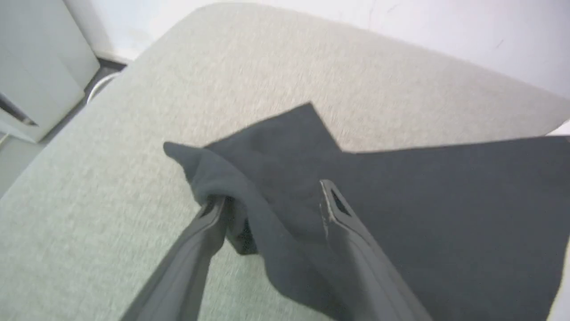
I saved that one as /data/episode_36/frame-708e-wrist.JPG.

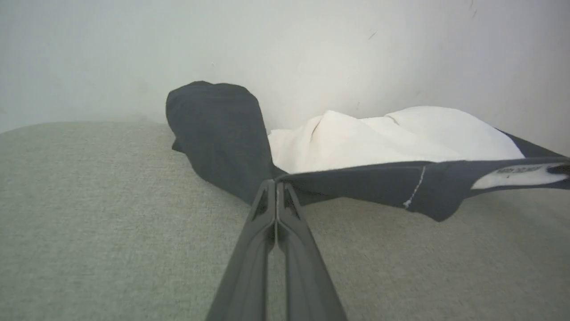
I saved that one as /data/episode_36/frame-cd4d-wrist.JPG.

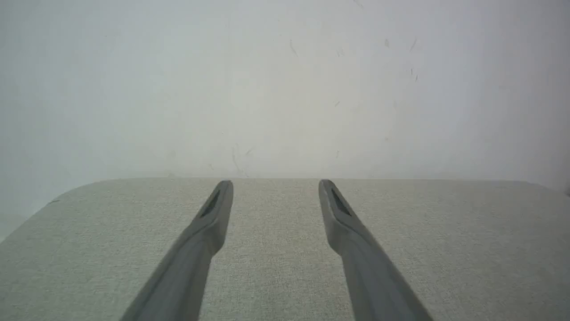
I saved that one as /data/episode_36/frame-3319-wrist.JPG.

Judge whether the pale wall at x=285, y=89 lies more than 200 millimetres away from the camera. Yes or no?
Yes
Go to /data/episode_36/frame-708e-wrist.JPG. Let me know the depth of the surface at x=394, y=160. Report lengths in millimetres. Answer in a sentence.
The surface at x=394, y=160 sits 178 millimetres from the camera.
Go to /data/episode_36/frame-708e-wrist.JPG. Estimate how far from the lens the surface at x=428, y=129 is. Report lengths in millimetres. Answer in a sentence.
In camera coordinates, the surface at x=428, y=129 has a depth of 205 millimetres.
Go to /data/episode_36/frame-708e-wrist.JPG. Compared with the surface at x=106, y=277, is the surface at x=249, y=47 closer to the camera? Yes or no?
No
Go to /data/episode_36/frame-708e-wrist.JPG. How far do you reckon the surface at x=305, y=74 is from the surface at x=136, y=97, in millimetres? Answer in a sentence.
In the real scene, the surface at x=305, y=74 and the surface at x=136, y=97 are separated by 172 millimetres, point to point.
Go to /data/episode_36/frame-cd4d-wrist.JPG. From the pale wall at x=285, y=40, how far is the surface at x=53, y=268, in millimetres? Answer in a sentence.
Measured point to point, the pale wall at x=285, y=40 and the surface at x=53, y=268 are 382 millimetres apart.
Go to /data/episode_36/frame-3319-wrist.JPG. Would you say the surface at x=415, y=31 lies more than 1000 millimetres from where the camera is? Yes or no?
No
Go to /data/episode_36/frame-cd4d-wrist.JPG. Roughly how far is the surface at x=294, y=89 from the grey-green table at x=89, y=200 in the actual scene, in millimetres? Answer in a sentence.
Going straight from the surface at x=294, y=89 to the grey-green table at x=89, y=200 covers 343 millimetres.
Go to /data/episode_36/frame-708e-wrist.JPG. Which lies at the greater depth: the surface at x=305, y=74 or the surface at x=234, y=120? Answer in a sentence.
Of the pair the surface at x=305, y=74 and the surface at x=234, y=120, the one farther out is the surface at x=305, y=74.
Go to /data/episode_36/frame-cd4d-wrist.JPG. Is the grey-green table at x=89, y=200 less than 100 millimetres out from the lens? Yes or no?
No
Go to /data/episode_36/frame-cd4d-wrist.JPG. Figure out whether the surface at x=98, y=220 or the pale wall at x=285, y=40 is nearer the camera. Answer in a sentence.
Depth-wise, of the pale wall at x=285, y=40 and the surface at x=98, y=220, the nearer is the surface at x=98, y=220.
